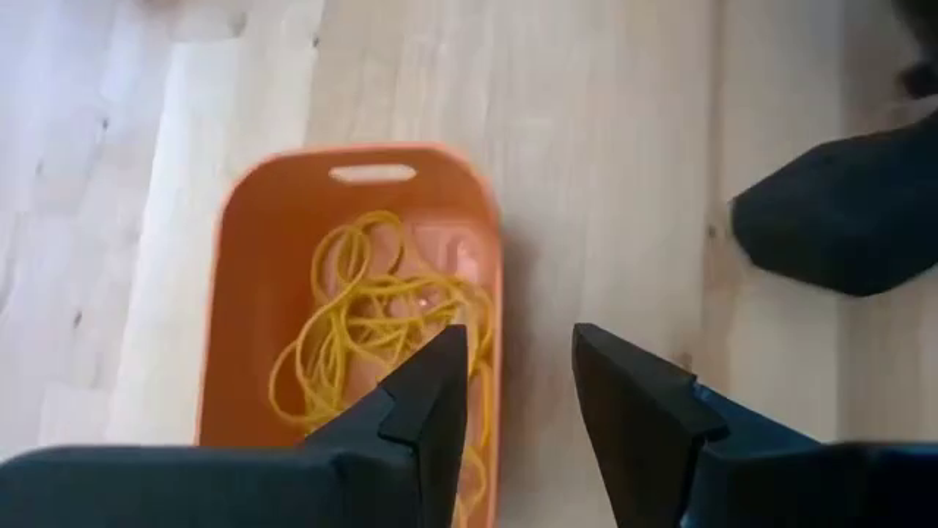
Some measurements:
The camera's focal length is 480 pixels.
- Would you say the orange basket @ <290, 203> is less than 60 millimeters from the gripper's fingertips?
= no
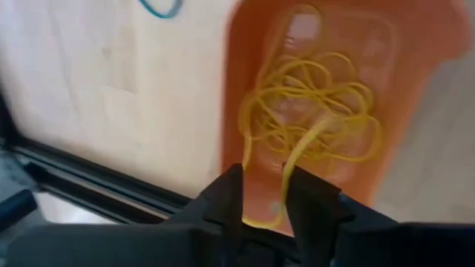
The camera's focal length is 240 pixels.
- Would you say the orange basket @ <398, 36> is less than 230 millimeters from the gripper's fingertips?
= yes
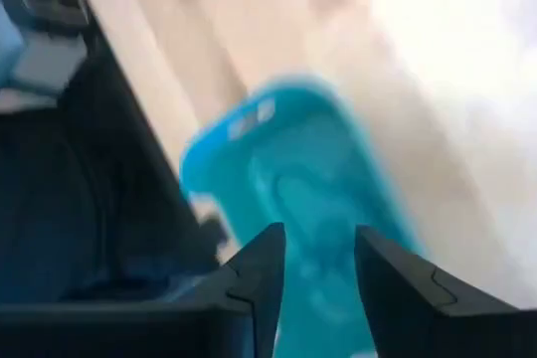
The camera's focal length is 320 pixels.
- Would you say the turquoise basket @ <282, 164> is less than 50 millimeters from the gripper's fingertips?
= no
